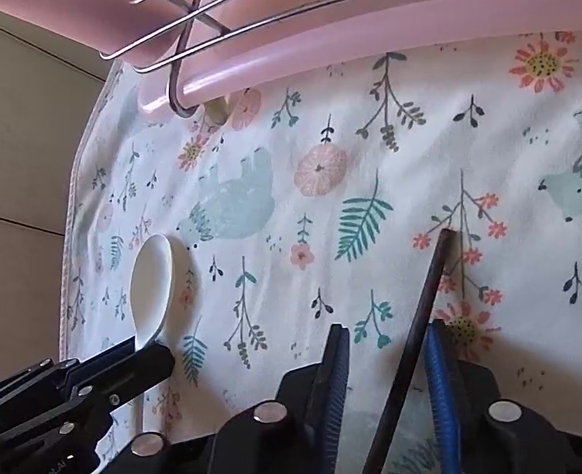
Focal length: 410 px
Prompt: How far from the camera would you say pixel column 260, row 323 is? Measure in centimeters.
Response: Its depth is about 16.4 cm.

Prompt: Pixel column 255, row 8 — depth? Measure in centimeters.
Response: Pixel column 255, row 8 sits about 15.3 cm away.

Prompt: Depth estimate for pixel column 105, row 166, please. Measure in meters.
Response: 0.274 m from the camera.

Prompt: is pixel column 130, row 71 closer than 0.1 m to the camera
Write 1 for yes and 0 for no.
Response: 0

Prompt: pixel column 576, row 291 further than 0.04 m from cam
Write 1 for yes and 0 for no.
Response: 1

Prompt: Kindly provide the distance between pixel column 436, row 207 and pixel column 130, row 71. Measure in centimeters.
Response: Approximately 26.5 cm.

